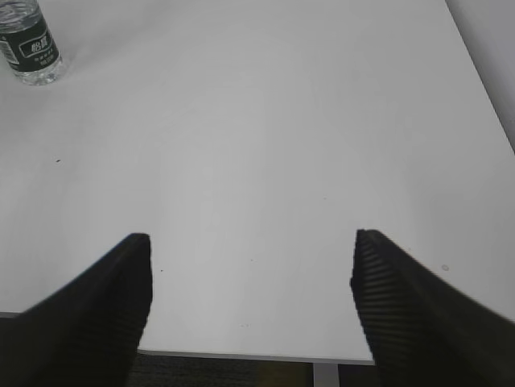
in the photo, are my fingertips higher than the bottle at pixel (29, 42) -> No.
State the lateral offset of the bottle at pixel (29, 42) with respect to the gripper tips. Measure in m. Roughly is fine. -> It comes to 0.24 m left.
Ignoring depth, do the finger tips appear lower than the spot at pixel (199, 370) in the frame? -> No.
